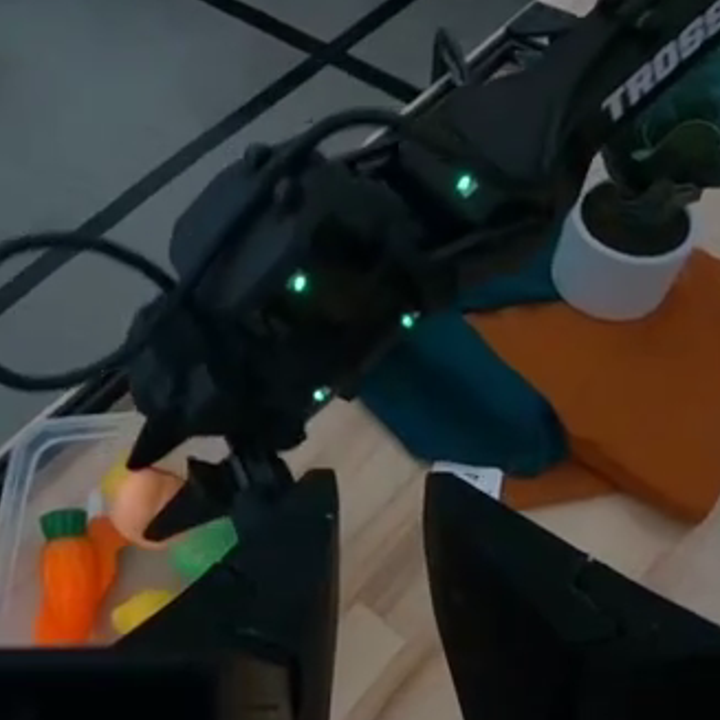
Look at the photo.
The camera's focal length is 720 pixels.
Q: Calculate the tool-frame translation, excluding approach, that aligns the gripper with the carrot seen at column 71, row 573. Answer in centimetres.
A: Shift 17.6 centimetres to the left and 22.5 centimetres down.
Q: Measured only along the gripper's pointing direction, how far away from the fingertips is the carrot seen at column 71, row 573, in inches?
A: Still 12.1 inches.
